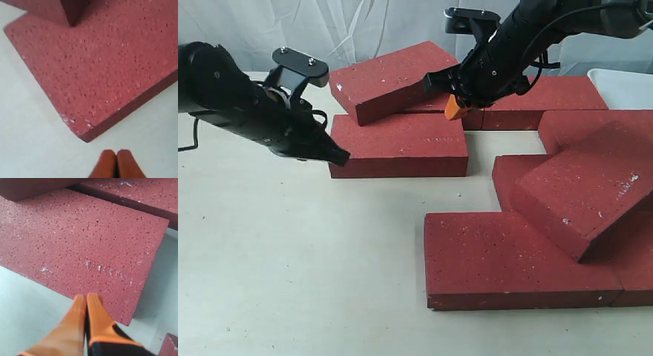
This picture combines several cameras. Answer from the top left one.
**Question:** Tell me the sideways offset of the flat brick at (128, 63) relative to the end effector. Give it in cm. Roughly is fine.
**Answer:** Right: 1 cm.

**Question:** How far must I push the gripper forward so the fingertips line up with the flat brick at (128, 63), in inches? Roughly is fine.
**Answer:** 3 in.

